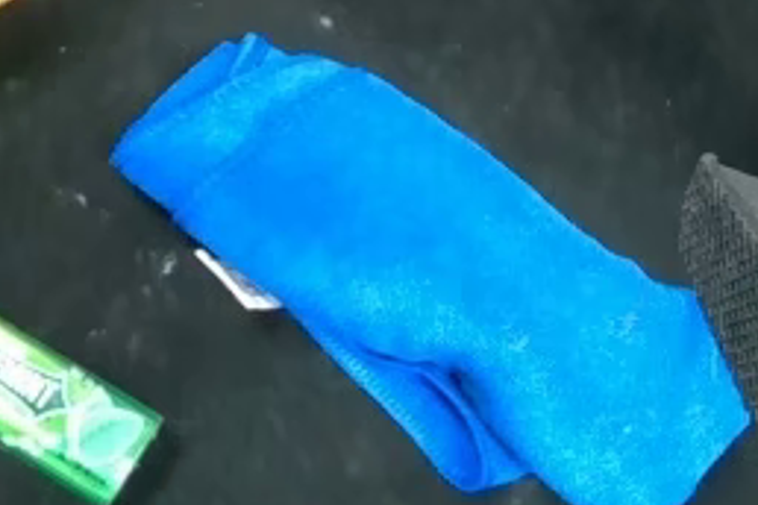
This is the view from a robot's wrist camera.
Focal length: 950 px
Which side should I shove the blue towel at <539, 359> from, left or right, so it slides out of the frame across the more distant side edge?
Right
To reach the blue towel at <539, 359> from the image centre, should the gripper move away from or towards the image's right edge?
Towards
